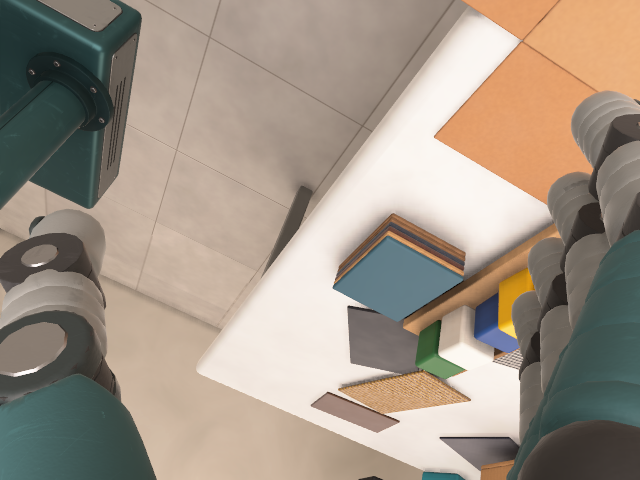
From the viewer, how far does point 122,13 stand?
0.474m

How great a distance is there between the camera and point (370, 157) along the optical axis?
568mm

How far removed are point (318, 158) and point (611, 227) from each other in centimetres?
150.1

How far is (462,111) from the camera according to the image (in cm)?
48.3

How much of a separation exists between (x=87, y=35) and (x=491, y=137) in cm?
40.9

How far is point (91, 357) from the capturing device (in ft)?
0.313

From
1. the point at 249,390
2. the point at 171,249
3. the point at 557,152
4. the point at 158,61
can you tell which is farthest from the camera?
the point at 171,249

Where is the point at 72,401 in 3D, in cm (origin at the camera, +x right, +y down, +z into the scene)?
(-4.4, 2.9, 8.4)

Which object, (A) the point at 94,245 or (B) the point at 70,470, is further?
(A) the point at 94,245

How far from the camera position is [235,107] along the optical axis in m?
1.489

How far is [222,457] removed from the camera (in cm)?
243.4

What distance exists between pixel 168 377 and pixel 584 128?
8.731 feet

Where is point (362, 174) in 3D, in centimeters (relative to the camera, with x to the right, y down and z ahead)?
(5.3, -8.2, 59.0)

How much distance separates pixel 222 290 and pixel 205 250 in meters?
0.323

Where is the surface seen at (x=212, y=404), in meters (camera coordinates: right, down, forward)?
(-0.577, 0.882, 2.541)

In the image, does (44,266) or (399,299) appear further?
(399,299)

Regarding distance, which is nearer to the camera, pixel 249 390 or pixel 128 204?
pixel 249 390

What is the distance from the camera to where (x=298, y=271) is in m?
0.790

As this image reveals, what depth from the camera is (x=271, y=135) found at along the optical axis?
1.538 metres

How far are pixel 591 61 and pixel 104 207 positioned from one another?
207.9 centimetres

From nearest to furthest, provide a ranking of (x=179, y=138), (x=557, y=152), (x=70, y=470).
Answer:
1. (x=70, y=470)
2. (x=557, y=152)
3. (x=179, y=138)

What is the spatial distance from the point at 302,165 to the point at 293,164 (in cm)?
3.2

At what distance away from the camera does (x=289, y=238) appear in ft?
5.027
